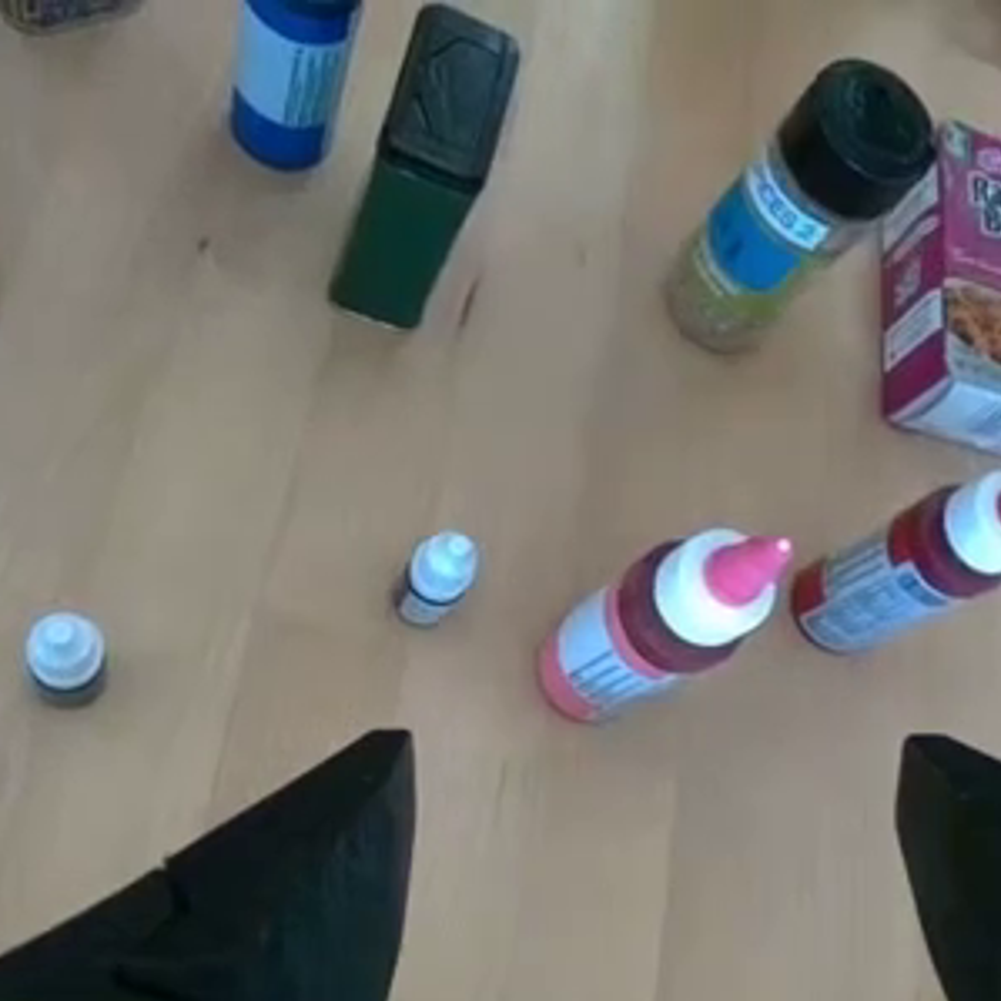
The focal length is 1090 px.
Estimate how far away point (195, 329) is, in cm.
34.3
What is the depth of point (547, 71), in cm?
42.4
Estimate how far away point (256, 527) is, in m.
0.33
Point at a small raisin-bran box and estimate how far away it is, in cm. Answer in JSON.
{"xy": [992, 349], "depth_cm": 40.6}
